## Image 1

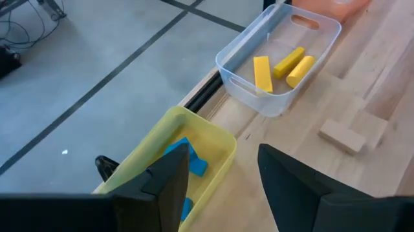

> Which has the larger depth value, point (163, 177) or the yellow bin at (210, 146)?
The more distant is the yellow bin at (210, 146).
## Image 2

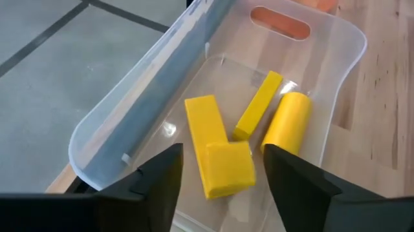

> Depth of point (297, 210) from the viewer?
I'd estimate 7.8 centimetres.
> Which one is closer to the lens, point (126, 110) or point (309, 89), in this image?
point (126, 110)
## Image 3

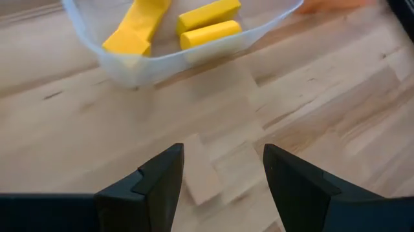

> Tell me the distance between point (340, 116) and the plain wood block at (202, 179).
It's about 20.7 centimetres.
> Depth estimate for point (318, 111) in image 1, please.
The depth is 36.6 centimetres.
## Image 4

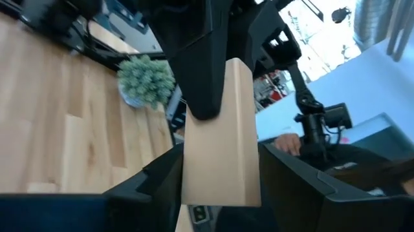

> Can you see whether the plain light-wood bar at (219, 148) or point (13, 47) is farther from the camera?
Looks like point (13, 47).
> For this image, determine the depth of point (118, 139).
Estimated at 49.5 centimetres.
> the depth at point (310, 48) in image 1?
43.6 centimetres, roughly.
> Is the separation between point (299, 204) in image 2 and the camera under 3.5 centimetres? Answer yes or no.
No
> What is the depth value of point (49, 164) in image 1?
Maybe 138.2 centimetres.
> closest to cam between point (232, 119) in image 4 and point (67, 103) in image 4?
The nearer one is point (232, 119) in image 4.
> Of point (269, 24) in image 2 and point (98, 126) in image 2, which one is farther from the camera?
I'd go with point (269, 24) in image 2.
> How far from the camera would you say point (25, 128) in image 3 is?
I'd say 17.4 centimetres.
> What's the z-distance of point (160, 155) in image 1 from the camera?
The camera is 36.5 centimetres from point (160, 155) in image 1.
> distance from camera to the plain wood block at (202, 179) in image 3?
20.8 centimetres.
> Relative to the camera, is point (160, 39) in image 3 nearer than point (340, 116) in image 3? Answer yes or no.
Yes
